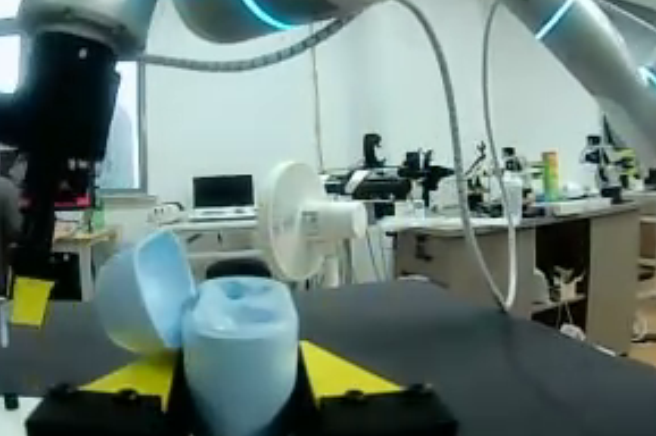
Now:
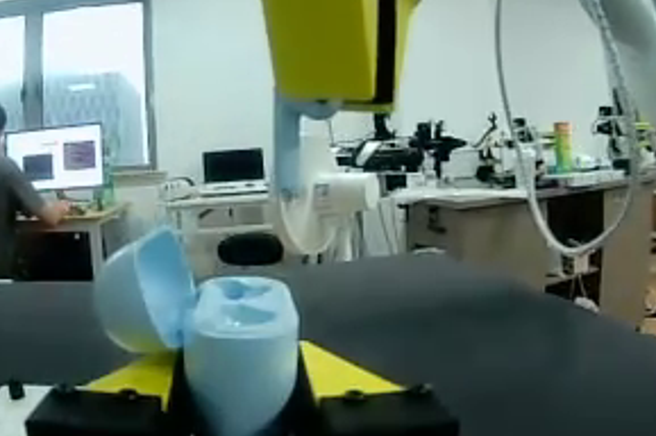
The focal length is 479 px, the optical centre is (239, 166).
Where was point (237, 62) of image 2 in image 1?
[229, 88]
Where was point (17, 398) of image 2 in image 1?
[11, 408]
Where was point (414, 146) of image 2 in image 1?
[402, 175]
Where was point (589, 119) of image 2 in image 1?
[577, 148]
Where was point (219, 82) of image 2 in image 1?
[210, 108]
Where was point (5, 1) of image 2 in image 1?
[2, 19]
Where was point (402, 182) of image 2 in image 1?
[391, 211]
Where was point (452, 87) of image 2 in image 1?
[440, 116]
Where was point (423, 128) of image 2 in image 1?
[412, 157]
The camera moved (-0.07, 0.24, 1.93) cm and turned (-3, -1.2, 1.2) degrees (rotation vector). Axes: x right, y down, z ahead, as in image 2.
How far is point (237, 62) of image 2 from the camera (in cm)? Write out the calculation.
In image 1: (229, 88)
Lens distortion: small
Without the rotation = (229, 88) rotated by (3, 1.2, -1.2) degrees = (237, 62)
Parallax in x = 237 − 237 = 0 px, too small to triangulate
Depth ≈ 278.0 cm
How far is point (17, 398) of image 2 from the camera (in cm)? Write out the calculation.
In image 1: (11, 408)
Lens distortion: too large to triangulate
Depth ≈ 27.1 cm
